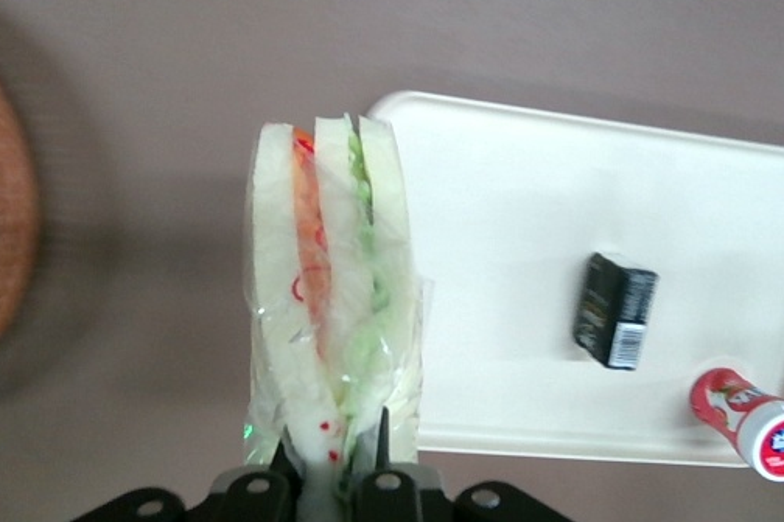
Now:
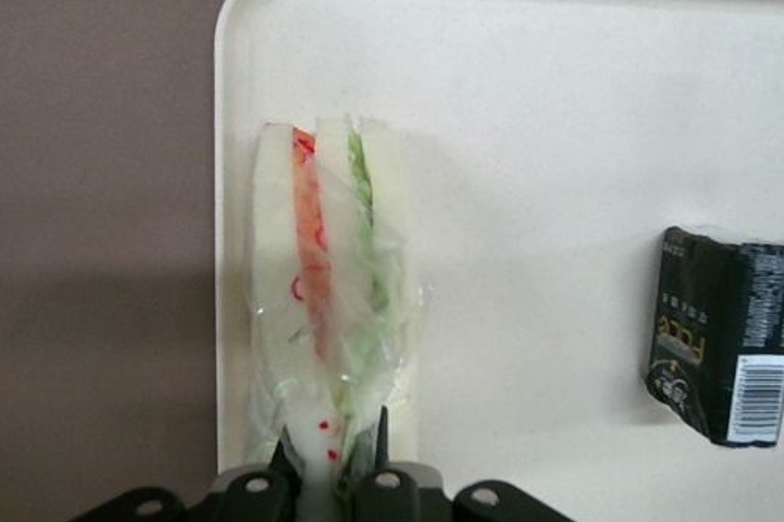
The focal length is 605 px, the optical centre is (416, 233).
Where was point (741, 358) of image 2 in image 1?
[619, 324]
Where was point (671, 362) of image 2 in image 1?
[588, 326]
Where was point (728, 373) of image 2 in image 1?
[612, 331]
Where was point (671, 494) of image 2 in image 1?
[581, 400]
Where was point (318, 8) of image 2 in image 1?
[419, 118]
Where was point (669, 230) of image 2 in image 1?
[594, 254]
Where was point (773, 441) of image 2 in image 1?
[634, 368]
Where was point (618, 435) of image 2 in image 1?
[556, 365]
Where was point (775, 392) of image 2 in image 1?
[635, 342]
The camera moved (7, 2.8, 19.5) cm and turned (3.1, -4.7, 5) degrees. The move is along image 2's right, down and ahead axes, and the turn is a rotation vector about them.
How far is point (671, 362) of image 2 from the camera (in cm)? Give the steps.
Match in image 1: (588, 326)
Lens distortion: small
Without the rotation = (588, 326) rotated by (-3.1, 4.7, -5) degrees = (654, 345)
Shift in x = 654 − 671 = -17 px
Pixels from centre = 654 − 416 = 238 px
Depth = (focal length × move right − pixels from centre × move ahead) / shift = (605 × 7 − 238 × 19.5) / (-17) = (4235 − 4641) / (-17) = -406 / (-17) = 23.9 cm
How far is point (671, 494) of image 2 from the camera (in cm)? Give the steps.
Match in image 1: (581, 400)
Lens distortion: small
Without the rotation = (581, 400) rotated by (-3.1, 4.7, -5) degrees = (655, 423)
Shift in y = 423 − 494 = -71 px
Pixels from centre = 423 − 233 = 190 px
Depth = (focal length × move down − pixels from centre × move ahead) / shift = (605 × 2.8 − 190 × 19.5) / (-71) = (1694 − 3705) / (-71) = -2011 / (-71) = 28.3 cm
